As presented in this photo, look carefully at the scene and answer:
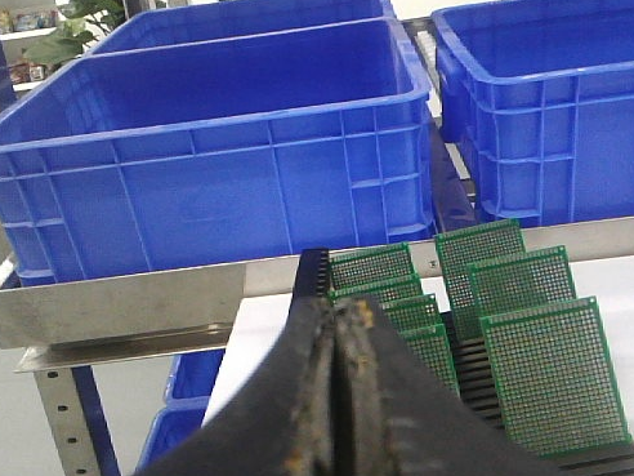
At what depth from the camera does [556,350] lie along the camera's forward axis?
328 mm

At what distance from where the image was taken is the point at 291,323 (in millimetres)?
114

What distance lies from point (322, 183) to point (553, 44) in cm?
42.7

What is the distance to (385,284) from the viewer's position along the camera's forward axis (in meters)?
0.40

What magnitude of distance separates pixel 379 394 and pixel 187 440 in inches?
1.04

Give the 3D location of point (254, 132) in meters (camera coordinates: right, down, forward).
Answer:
(-0.054, -0.092, 0.545)

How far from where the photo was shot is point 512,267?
387mm

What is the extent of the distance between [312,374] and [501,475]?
0.04 metres

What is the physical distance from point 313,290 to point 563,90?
0.29 metres

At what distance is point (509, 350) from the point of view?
13.00 inches

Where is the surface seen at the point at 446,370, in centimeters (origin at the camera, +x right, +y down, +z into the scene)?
(6.8, 7.0, 33.9)

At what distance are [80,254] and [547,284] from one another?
43.1 centimetres

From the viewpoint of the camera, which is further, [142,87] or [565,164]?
[142,87]

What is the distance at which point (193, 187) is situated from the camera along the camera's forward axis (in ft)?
1.89

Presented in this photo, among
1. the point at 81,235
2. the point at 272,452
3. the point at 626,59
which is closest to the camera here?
the point at 272,452

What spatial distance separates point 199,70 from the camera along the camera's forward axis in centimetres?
82.9

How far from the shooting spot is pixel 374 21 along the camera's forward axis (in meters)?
0.79

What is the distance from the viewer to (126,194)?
0.58 meters

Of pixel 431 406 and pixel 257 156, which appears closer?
pixel 431 406

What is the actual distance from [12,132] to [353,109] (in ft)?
1.14

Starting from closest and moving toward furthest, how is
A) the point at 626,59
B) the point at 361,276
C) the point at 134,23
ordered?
1. the point at 361,276
2. the point at 626,59
3. the point at 134,23

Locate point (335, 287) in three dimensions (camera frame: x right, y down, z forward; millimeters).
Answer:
(14, 35, 458)

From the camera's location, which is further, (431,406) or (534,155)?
(534,155)
